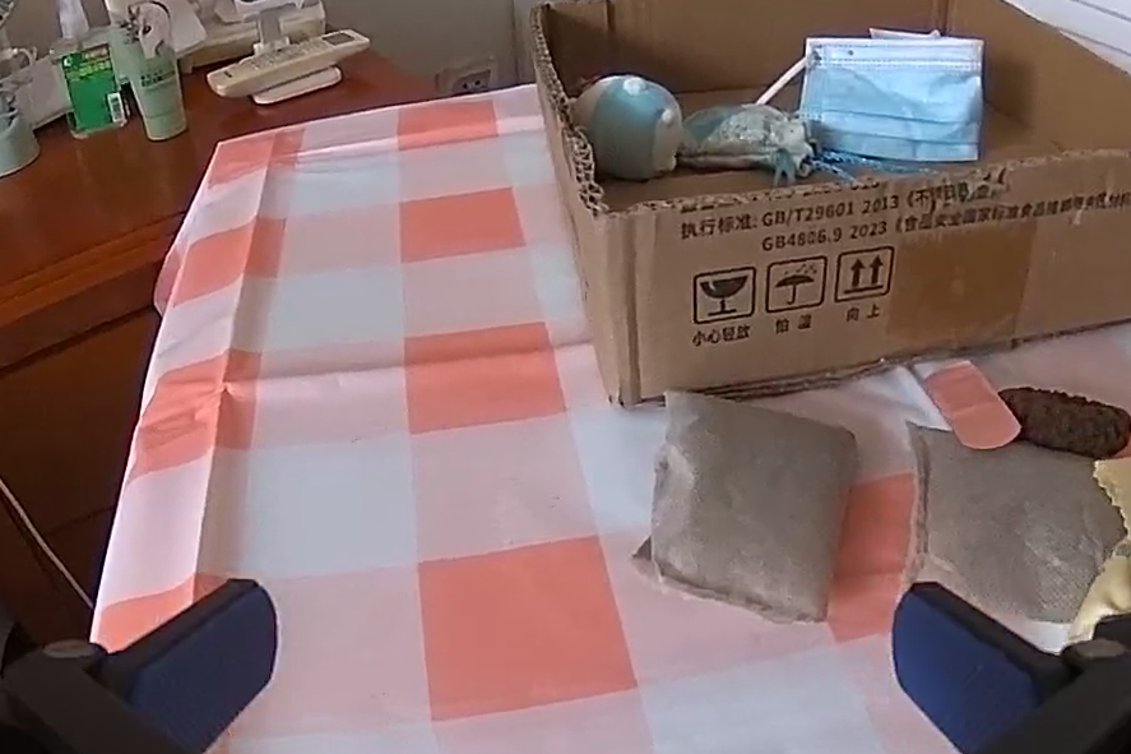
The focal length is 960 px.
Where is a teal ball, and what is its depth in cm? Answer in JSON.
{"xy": [627, 115], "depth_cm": 39.5}
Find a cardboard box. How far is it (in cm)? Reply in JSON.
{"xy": [726, 282], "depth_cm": 29.8}
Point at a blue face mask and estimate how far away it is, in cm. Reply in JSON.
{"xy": [882, 97], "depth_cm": 41.9}
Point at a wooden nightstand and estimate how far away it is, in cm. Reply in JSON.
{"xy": [24, 276], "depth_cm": 54.0}
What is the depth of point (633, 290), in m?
0.295
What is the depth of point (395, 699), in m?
0.242
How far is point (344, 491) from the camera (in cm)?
30.2
